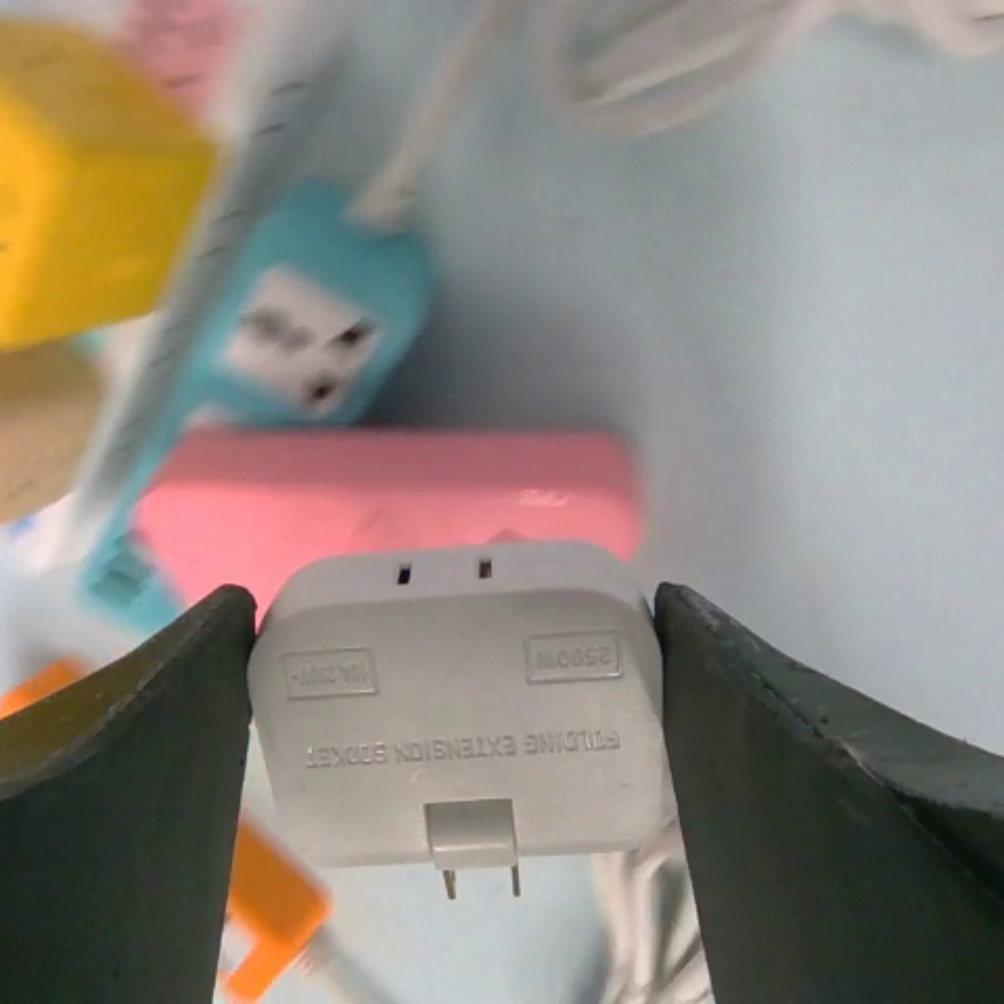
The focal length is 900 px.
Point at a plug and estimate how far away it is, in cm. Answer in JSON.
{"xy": [452, 670], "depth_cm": 14.0}
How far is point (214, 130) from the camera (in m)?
0.24
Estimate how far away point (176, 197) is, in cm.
23.7
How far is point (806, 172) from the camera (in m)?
0.21
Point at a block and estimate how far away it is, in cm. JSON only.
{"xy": [28, 162], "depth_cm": 19.7}
